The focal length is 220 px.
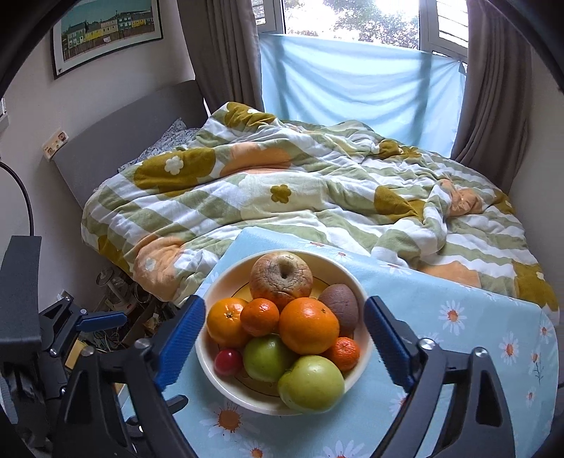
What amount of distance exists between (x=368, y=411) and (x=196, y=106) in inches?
65.40

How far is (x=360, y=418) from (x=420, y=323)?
0.469 feet

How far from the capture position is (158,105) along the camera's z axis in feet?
3.079

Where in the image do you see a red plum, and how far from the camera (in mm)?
(228,361), 187 mm

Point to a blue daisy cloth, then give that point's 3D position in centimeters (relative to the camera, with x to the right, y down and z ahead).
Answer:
(458, 317), at (25.1, 10.9, 21.8)

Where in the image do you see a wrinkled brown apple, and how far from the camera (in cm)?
[281,276], 22.9 cm

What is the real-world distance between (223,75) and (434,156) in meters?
1.310

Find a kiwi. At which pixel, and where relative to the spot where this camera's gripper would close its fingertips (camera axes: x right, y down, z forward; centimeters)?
(340, 304), offset (6.0, 3.1, 8.7)

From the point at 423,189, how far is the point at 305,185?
46.1 cm

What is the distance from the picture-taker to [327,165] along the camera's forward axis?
0.779 m

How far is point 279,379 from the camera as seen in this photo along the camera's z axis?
0.521 feet

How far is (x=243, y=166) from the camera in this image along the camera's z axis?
759 millimetres

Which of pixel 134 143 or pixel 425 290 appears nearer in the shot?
pixel 425 290

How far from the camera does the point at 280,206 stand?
0.664 metres

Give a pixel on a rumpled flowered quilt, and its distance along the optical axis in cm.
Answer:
(282, 197), 66.6 cm

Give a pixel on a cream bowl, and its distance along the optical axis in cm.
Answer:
(356,285), 23.9 cm

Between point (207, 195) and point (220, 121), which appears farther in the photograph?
point (220, 121)

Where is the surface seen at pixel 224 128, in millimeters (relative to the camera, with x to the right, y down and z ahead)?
(-271, -524, 889)

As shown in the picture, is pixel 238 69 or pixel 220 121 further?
pixel 238 69

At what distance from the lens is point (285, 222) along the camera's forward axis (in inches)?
24.35

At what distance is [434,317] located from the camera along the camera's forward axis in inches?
8.94

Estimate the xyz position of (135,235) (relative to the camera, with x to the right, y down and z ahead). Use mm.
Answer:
(-504, -20, 620)

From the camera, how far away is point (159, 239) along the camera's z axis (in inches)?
24.40
